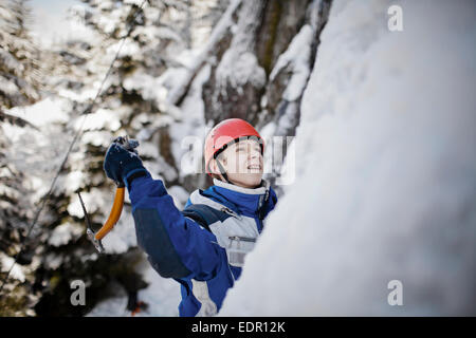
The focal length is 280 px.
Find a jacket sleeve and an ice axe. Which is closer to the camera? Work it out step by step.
Jacket sleeve: at (170, 233), depth ~ 85.8 cm
Ice axe: at (115, 204), depth ~ 109.2 cm
Comparison: 85.8 < 109.2
Closer: jacket sleeve
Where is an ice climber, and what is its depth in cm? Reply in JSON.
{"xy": [203, 216], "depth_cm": 107.7}
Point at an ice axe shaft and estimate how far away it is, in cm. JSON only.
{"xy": [112, 213], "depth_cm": 109.8}
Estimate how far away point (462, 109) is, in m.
0.59
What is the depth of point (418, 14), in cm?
68.6
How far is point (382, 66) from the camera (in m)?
0.67
